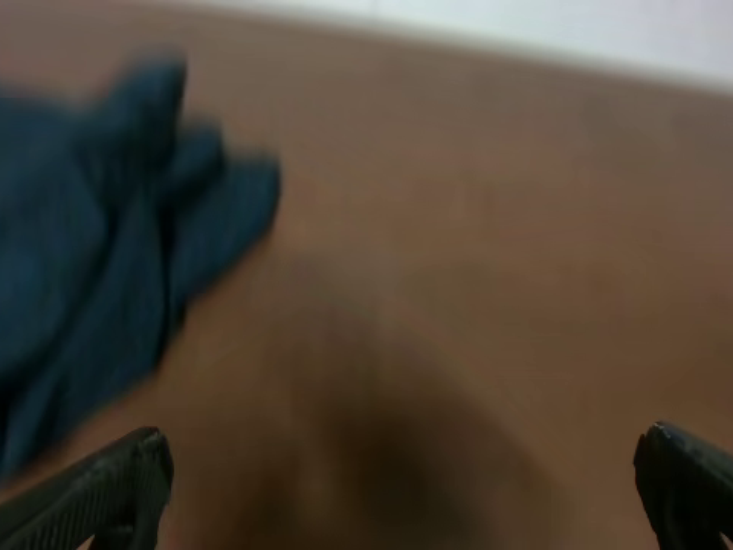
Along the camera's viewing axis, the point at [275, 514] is 20.1 cm out.
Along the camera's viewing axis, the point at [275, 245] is 30.4 cm out.
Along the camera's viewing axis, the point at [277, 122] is 39.4 cm out.
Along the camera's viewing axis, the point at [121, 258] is 23.7 cm out.
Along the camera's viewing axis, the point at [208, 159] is 31.3 cm out.
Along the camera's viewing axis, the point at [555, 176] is 37.6 cm out.
